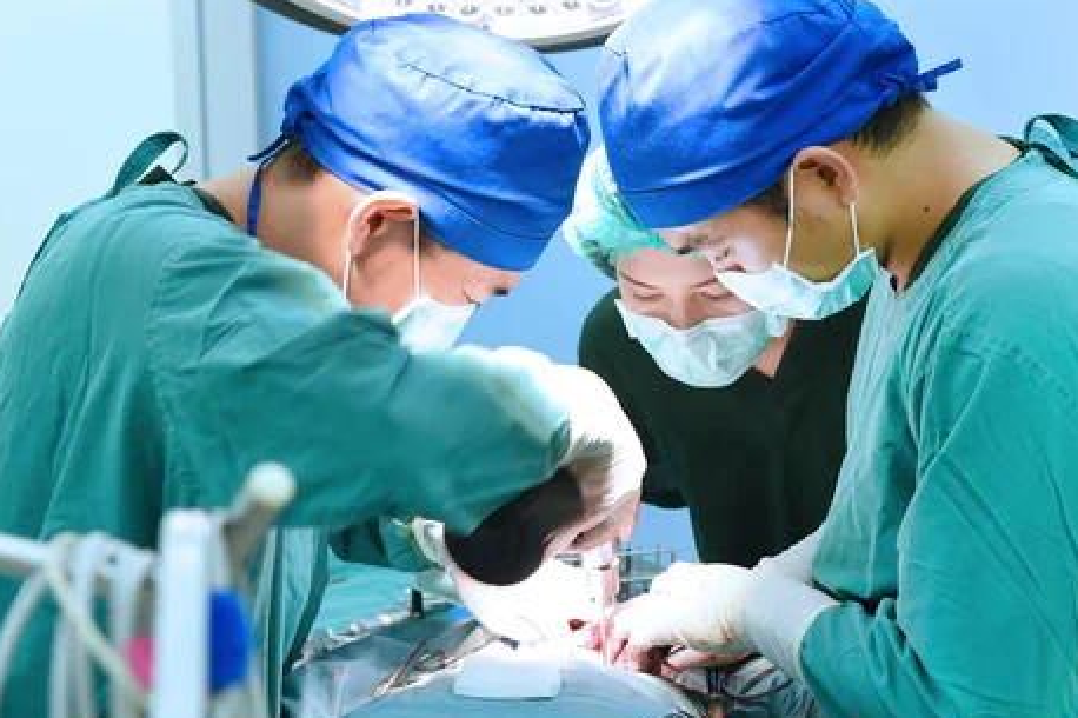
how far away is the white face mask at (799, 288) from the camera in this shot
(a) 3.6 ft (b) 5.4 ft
b

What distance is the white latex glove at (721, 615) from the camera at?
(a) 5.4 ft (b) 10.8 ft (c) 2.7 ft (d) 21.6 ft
a

